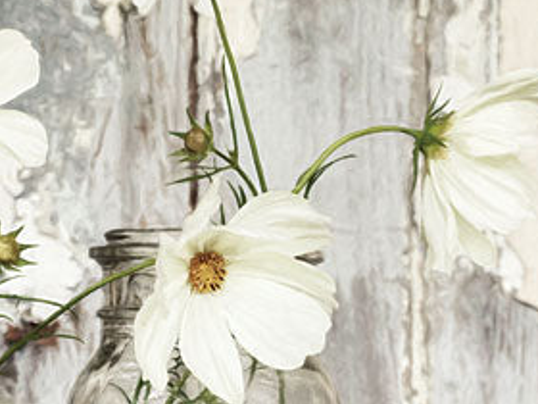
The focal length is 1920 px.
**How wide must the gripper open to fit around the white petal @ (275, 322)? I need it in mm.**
Approximately 24 millimetres.

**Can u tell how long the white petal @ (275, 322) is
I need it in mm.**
Approximately 36 millimetres.

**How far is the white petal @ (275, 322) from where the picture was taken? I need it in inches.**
Approximately 23.5 inches.

